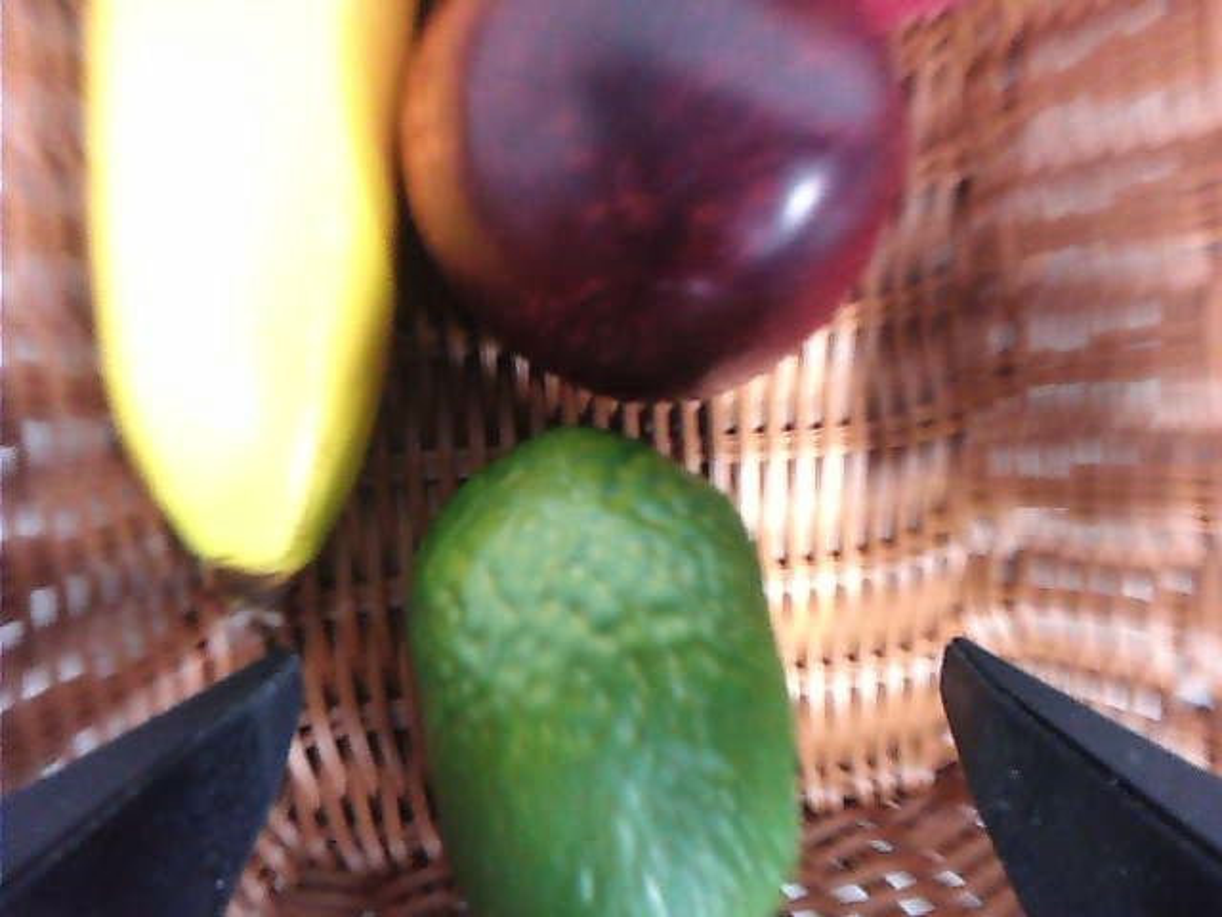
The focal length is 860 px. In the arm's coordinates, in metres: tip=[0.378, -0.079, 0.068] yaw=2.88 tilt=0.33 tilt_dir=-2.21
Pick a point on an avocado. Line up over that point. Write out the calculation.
Avocado: at (600, 671)
Going straight down, the gripper lands at: (632, 667)
Error right in the image: about -0.007 m
Error up in the image: about 0.005 m
Image right, in the arm's axes = (cos(yaw), sin(yaw)) = (cos(2.88), sin(2.88)) = (-0.966, 0.259)
Image up, in the arm's axes = (-sin(yaw), cos(yaw)) = (-0.259, -0.966)
Move = error right * image right + error up * image up = -0.007 * (-0.966, 0.259) + 0.005 * (-0.259, -0.966) = (0.005, -0.007) m
New position = tip + move = (0.378, -0.079) + (0.005, -0.007) = (0.383, -0.086) m
Distance to move = sqrt(0.005^2 + (-0.007)^2) = 0.009 m
Lined up before the move (within 0.02 m)? 0.009 < 0.02, so yes
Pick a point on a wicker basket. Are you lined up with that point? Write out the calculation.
Wicker basket: at (1070, 381)
Going straight down, the gripper lands at: (632, 667)
Error right in the image: about 0.073 m
Error up in the image: about 0.041 m
Image right, in the arm's axes = (cos(yaw), sin(yaw)) = (cos(2.88), sin(2.88)) = (-0.966, 0.259)
Image up, in the arm's axes = (-sin(yaw), cos(yaw)) = (-0.259, -0.966)
Move = error right * image right + error up * image up = 0.073 * (-0.966, 0.259) + 0.041 * (-0.259, -0.966) = (-0.081, -0.021) m
New position = tip + move = (0.378, -0.079) + (-0.081, -0.021) = (0.297, -0.100) m
Distance to move = sqrt((-0.081)^2 + (-0.021)^2) = 0.084 m
Lined up (within 0.02 m)? 0.084 >= 0.02, so no
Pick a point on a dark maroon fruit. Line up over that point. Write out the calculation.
Dark maroon fruit: at (652, 172)
Going straight down, the gripper lands at: (632, 667)
Error right in the image: about -0.001 m
Error up in the image: about 0.063 m
Image right, in the arm's axes = (cos(yaw), sin(yaw)) = (cos(2.88), sin(2.88)) = (-0.966, 0.259)
Image up, in the arm's axes = (-sin(yaw), cos(yaw)) = (-0.259, -0.966)
Move = error right * image right + error up * image up = -0.001 * (-0.966, 0.259) + 0.063 * (-0.259, -0.966) = (-0.015, -0.061) m
New position = tip + move = (0.378, -0.079) + (-0.015, -0.061) = (0.363, -0.140) m
Distance to move = sqrt((-0.015)^2 + (-0.061)^2) = 0.063 m
Lined up before the move (within 0.02 m)? 0.063 >= 0.02, so no
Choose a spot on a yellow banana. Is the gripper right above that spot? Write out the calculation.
Yellow banana: at (230, 268)
Going straight down, the gripper lands at: (632, 667)
Error right in the image: about -0.052 m
Error up in the image: about 0.055 m
Image right, in the arm's axes = (cos(yaw), sin(yaw)) = (cos(2.88), sin(2.88)) = (-0.966, 0.259)
Image up, in the arm's axes = (-sin(yaw), cos(yaw)) = (-0.259, -0.966)
Move = error right * image right + error up * image up = -0.052 * (-0.966, 0.259) + 0.055 * (-0.259, -0.966) = (0.036, -0.067) m
New position = tip + move = (0.378, -0.079) + (0.036, -0.067) = (0.414, -0.146) m
Distance to move = sqrt(0.036^2 + (-0.067)^2) = 0.076 m
Lined up (within 0.02 m)? 0.076 >= 0.02, so no
